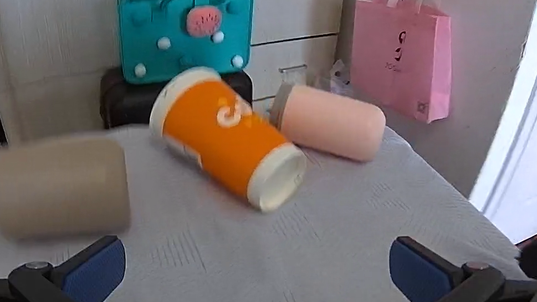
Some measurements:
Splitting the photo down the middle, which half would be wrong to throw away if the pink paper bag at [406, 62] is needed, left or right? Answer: right
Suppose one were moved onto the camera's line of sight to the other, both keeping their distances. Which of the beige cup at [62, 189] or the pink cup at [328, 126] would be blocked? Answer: the pink cup
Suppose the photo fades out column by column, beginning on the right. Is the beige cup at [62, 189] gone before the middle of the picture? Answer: no
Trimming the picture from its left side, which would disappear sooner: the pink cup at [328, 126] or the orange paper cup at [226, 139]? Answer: the orange paper cup
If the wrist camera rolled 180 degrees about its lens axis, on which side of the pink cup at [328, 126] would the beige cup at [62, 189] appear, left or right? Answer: right
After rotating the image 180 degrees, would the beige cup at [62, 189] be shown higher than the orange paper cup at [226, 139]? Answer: yes
